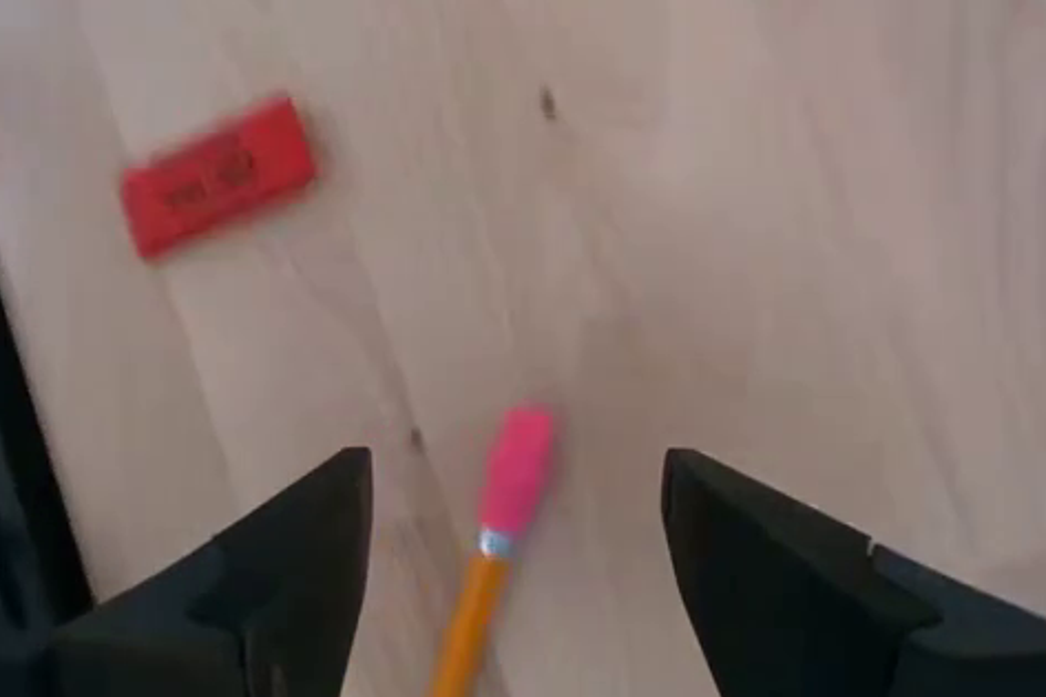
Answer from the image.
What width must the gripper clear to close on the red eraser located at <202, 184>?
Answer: 20 millimeters
